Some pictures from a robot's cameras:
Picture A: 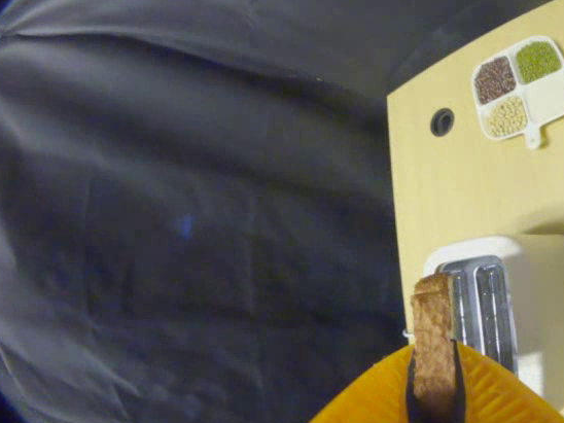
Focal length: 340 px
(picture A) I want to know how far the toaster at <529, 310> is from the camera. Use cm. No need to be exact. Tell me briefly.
Depth: 19 cm.

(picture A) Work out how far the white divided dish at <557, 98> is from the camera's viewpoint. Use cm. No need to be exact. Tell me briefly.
30 cm, roughly.

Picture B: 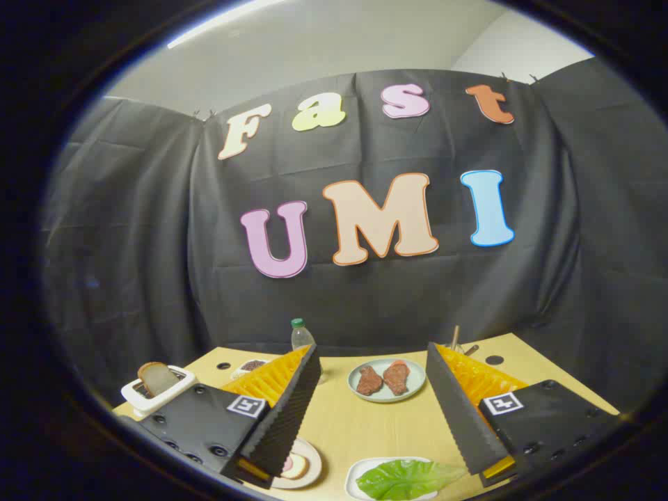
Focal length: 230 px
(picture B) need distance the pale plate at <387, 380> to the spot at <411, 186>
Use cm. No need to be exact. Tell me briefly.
Best guess: 70 cm.

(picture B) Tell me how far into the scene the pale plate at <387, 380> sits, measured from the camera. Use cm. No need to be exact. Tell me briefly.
Maybe 50 cm.

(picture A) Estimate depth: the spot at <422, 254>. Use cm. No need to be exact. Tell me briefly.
Roughly 53 cm from the viewpoint.

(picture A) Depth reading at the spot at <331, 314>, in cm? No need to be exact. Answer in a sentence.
Its depth is about 76 cm.

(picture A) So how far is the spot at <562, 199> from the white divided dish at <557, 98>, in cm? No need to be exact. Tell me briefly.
Straight line: 16 cm.

